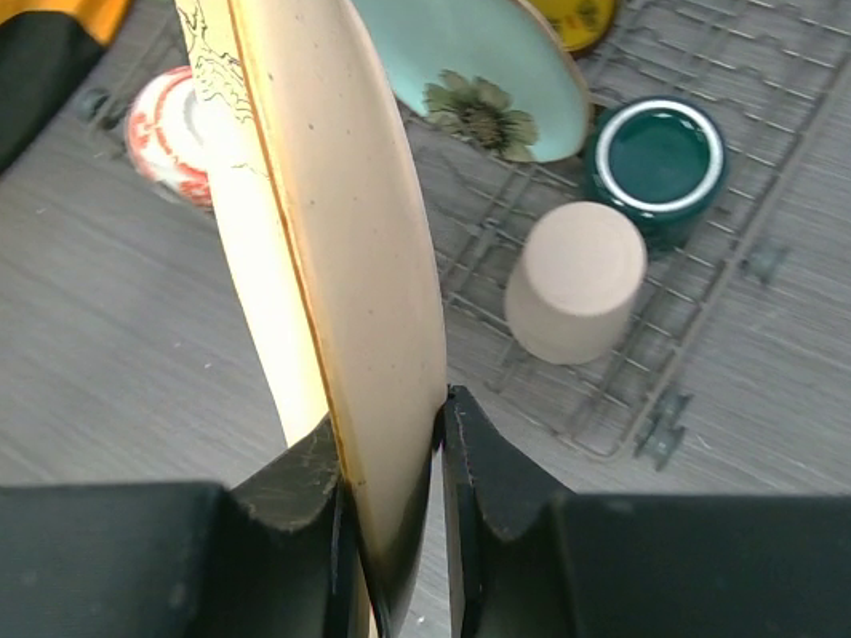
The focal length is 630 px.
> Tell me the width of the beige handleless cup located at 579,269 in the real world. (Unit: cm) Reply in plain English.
The beige handleless cup located at 579,269: about 6.2 cm.
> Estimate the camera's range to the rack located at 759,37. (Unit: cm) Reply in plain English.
46.4 cm, roughly.
